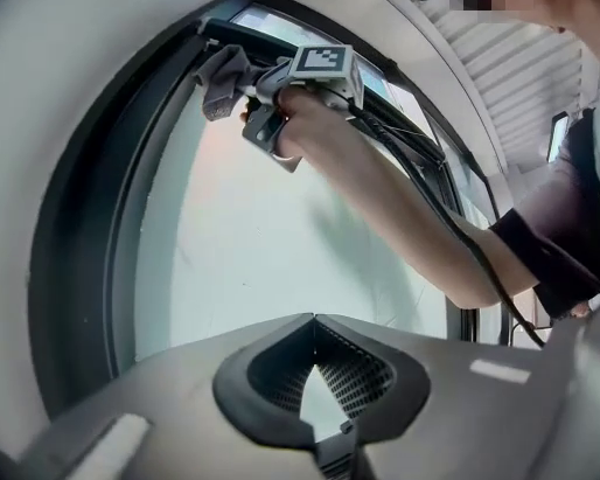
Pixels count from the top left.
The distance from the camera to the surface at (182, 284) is 21.1 cm.
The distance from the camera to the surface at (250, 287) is 25.1 cm.
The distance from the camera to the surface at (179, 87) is 19.5 cm.
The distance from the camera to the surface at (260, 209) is 28.1 cm.
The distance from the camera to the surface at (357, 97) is 15.6 cm.
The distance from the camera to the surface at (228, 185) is 26.3 cm.
